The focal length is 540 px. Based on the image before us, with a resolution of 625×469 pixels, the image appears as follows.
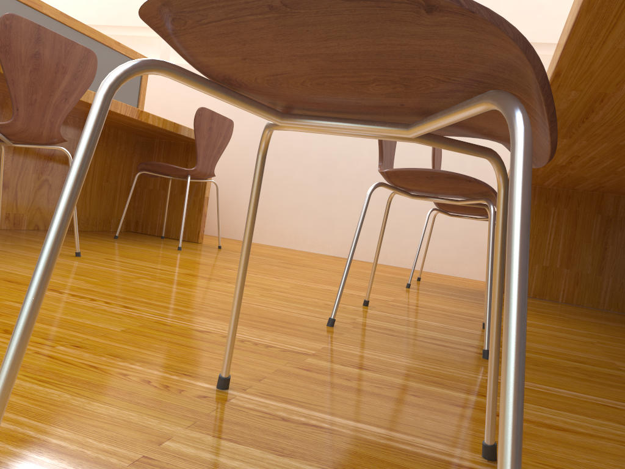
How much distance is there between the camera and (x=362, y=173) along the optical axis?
3.56 meters

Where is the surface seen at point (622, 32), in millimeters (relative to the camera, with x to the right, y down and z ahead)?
(414, -269, 722)

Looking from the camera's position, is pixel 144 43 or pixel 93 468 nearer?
pixel 93 468

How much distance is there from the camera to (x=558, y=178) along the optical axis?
7.52 ft

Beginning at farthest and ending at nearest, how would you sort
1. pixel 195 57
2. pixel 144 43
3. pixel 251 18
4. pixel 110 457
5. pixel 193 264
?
pixel 144 43 > pixel 193 264 > pixel 110 457 > pixel 195 57 > pixel 251 18

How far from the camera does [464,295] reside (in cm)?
237

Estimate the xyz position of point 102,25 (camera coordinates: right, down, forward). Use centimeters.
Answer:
(-162, -162, 419)

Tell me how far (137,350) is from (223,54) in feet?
2.05

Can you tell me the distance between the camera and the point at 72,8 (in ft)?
14.0

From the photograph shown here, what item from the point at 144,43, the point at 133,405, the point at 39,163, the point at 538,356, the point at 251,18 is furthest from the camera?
the point at 144,43

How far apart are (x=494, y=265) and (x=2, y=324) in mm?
798

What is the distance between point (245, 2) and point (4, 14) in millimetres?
1447

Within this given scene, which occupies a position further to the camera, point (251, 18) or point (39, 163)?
point (39, 163)

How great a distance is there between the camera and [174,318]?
1.14 metres

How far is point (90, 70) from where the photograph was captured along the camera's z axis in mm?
1787

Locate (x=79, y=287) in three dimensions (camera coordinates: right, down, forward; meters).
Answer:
(-0.57, 0.13, 1.33)

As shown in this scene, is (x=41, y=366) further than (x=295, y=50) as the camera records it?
Yes

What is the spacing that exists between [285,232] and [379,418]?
9.89 ft

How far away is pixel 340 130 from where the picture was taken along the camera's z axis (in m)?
0.49

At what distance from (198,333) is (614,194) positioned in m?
2.31

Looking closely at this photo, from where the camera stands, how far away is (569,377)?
1.13 m

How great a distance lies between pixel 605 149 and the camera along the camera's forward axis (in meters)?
1.54

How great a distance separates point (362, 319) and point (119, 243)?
1421 millimetres
